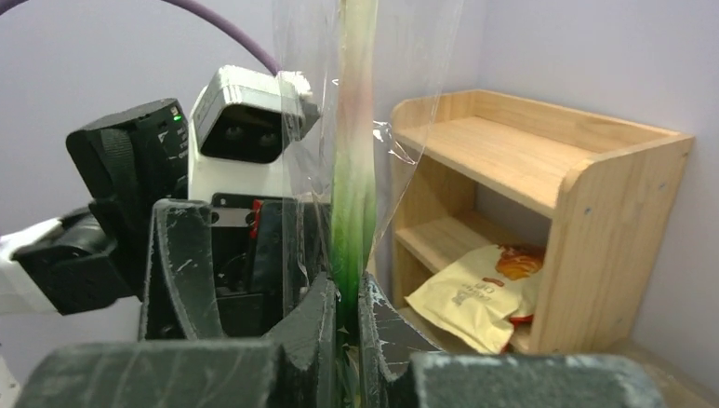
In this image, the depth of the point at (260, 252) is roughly twenty-one centimetres.
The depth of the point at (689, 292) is fifty-three centimetres.
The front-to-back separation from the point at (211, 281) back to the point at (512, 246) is fifty-four centimetres.
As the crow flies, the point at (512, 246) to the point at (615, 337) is twenty centimetres.
